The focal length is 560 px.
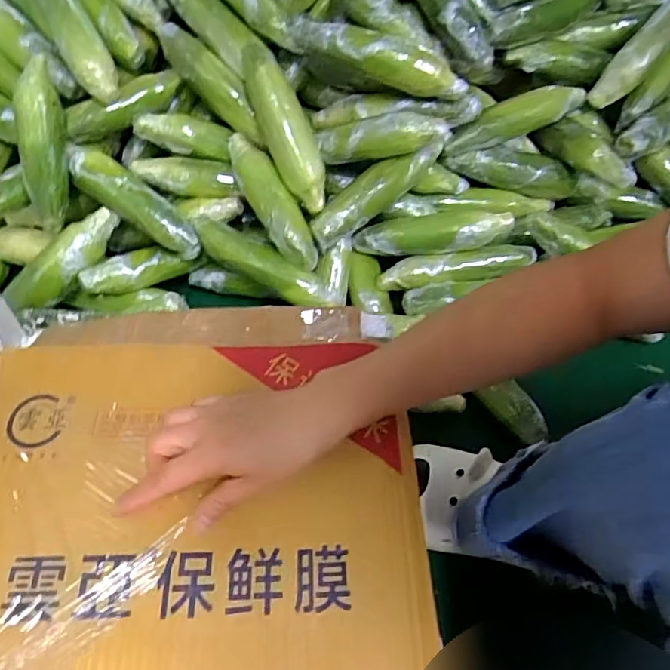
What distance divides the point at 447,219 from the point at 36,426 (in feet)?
1.858

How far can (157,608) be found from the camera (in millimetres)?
357

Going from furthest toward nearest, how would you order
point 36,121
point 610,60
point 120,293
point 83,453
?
point 610,60
point 120,293
point 36,121
point 83,453

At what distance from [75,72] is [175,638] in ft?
2.285

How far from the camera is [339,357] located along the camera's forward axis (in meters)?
0.461

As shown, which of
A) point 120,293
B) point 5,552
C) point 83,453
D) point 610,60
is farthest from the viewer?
point 610,60

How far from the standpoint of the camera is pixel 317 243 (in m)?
0.751

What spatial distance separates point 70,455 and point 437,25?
2.419 feet

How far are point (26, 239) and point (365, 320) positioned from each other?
21.54 inches

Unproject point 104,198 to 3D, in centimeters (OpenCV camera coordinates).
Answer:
(-30.8, -18.2, 74.3)

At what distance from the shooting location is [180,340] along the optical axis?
46.3cm

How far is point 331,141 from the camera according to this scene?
754 mm

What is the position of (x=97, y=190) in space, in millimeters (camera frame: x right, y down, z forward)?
(-317, -193, 741)

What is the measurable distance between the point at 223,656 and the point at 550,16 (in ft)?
2.957

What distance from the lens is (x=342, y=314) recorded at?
19.88 inches

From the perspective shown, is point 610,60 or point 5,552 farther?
point 610,60

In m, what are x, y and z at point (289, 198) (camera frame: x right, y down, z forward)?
(-0.060, -0.180, 0.734)

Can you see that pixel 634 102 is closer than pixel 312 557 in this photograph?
No

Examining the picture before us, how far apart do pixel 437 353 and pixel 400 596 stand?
0.163 meters

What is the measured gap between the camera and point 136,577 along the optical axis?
0.367 meters

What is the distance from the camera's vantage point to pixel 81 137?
763mm

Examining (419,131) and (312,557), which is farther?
(419,131)

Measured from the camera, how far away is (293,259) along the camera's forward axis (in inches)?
28.40
